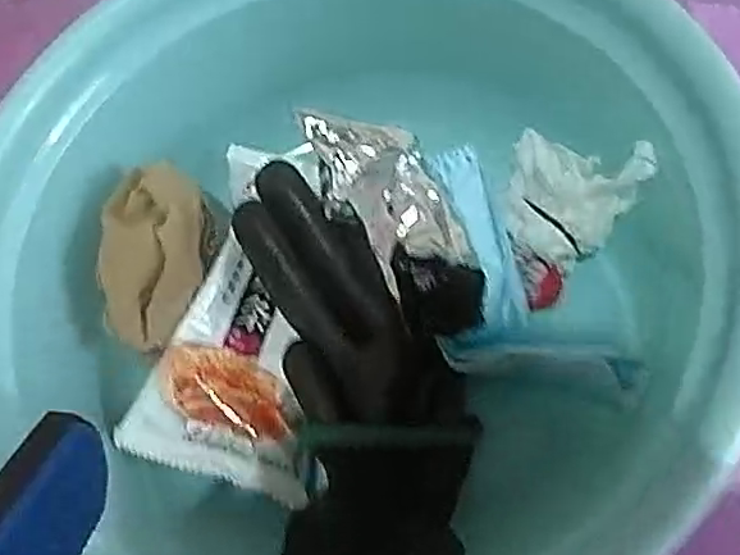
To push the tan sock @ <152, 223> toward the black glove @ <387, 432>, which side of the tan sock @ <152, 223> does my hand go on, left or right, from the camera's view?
left
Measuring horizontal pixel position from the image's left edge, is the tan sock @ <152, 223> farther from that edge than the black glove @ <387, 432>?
no
